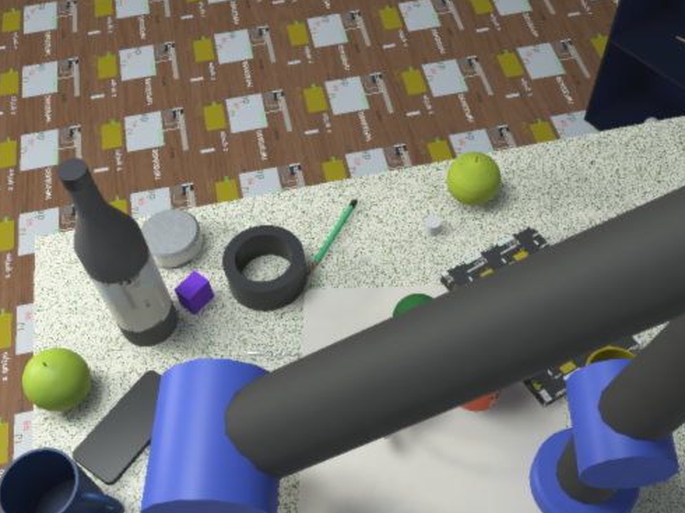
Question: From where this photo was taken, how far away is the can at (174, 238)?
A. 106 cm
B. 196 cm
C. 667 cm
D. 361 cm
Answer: A

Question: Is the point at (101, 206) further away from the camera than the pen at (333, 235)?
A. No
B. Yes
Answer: A

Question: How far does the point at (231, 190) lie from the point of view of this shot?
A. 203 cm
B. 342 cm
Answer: A

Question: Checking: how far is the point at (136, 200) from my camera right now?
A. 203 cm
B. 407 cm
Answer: A

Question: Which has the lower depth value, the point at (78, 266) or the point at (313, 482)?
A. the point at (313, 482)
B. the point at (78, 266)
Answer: A

